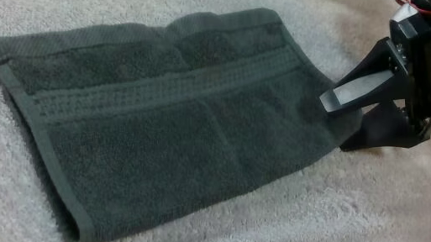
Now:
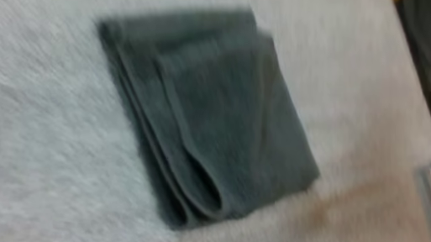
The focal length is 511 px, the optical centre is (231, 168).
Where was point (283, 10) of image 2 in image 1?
[336, 63]
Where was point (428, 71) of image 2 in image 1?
out of view
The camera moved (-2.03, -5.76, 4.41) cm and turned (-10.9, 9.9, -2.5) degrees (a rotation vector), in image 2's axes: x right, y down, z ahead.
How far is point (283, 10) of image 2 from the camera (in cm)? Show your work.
In image 1: (336, 63)
Lens distortion: small
Corrected for the turn = (336, 63) rotated by (10.9, -9.9, 2.5) degrees = (256, -37)
Parallax in y = -37 − 10 = -47 px
Pixels from centre = -37 − 168 = -205 px
Depth = (focal length × move down − pixels from centre × move ahead) / parallax = (511 × (-5.76) − (-205) × 4.41) / (-47) = (-2943.36 − (-904.05)) / (-47) = -2039.31 / (-47) = 43.4 cm
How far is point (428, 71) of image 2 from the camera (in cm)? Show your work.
In image 1: out of view, so can't triangulate
Depth by eye ≈ 114.7 cm
